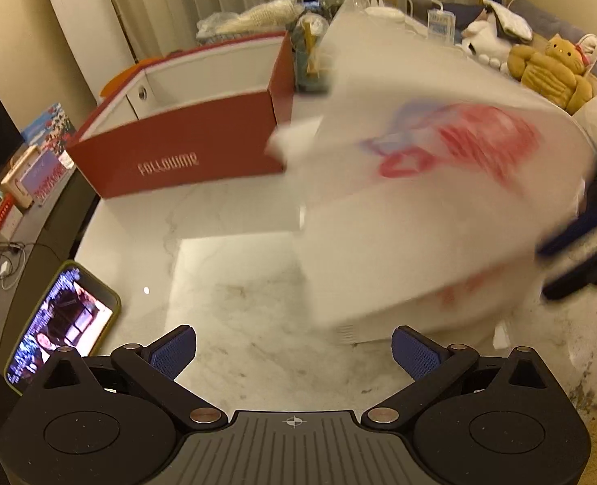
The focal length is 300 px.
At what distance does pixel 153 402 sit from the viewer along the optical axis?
6.3 cm

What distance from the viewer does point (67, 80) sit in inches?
53.20

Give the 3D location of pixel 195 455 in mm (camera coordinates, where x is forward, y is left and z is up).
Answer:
(45, 20, -40)

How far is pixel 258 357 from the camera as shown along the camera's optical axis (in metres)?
0.220

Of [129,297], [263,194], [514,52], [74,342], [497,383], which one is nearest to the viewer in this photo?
[497,383]

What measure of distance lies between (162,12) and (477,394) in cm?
239.5

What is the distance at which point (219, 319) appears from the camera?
9.58 inches

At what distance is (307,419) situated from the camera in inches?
2.31

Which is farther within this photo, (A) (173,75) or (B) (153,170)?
(A) (173,75)

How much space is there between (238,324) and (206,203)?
15.2 centimetres

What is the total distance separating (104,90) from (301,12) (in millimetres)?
723

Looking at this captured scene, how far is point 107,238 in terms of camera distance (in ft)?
1.056

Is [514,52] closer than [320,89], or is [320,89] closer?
[320,89]

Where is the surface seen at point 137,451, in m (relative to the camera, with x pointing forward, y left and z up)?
(0.042, 0.031, -0.040)

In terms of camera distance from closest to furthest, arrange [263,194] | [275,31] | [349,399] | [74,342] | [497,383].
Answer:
[497,383], [349,399], [74,342], [263,194], [275,31]

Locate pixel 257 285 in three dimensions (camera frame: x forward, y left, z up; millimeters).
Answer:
(258, 35, -37)

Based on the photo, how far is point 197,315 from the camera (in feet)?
0.814

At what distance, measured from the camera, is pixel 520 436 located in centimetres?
4.1

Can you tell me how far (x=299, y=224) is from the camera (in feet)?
0.958

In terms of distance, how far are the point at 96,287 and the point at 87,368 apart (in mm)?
223

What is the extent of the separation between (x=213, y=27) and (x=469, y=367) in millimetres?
729

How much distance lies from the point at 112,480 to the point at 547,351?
29.0cm

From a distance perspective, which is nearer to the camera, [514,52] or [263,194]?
[263,194]
